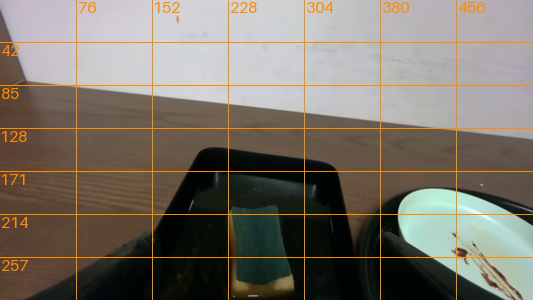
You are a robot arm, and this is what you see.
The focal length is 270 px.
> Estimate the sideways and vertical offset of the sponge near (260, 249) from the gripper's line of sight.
0.007 metres left and 0.121 metres down
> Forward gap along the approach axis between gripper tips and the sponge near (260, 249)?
~0.114 metres
